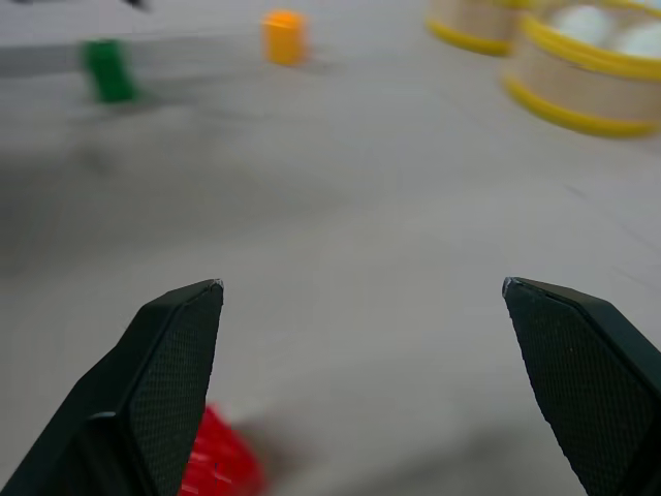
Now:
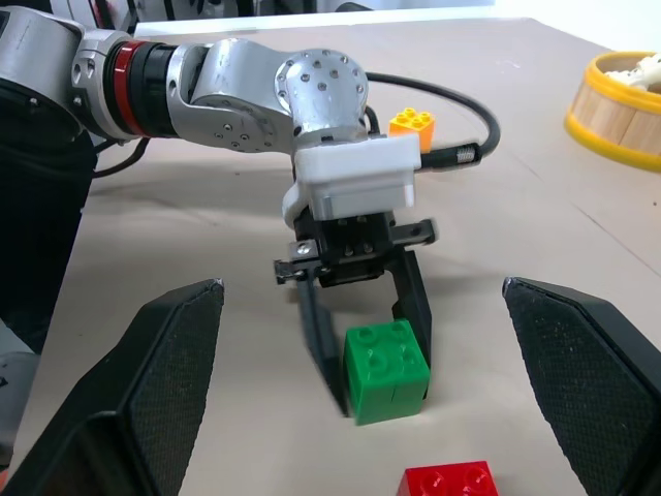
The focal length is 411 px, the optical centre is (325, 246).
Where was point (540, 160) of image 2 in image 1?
[400, 53]
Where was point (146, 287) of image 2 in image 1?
[44, 183]
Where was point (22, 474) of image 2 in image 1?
on the gripper
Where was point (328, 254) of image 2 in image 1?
moved
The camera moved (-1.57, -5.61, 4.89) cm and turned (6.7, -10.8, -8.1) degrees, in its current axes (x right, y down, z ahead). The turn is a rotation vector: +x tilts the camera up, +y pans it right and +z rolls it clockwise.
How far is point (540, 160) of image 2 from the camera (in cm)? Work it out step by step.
In image 1: (400, 53)
Lens distortion: small
With the camera's turn undone = (400, 53) rotated by (-6.7, 10.8, 8.1) degrees = (502, 117)
Shift in y = 117 - 160 = -43 px
Pixels from centre = 117 - 246 = -129 px
Depth = (focal length * move down - pixels from centre * move ahead) / shift = (411 * (-5.61) - (-129) * 4.89) / (-43) = (-2305.71 - (-630.81)) / (-43) = -1674.9 / (-43) = 39.0 cm
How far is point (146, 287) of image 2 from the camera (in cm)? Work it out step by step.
In image 1: (44, 183)
Lens distortion: small
With the camera's turn undone = (44, 183) rotated by (-6.7, 10.8, 8.1) degrees = (156, 206)
Shift in y = 206 - 287 = -81 px
Pixels from centre = 206 - 246 = -40 px
Depth = (focal length * move down - pixels from centre * move ahead) / shift = (411 * (-5.61) - (-40) * 4.89) / (-81) = (-2305.71 - (-195.6)) / (-81) = -2110.11 / (-81) = 26.1 cm
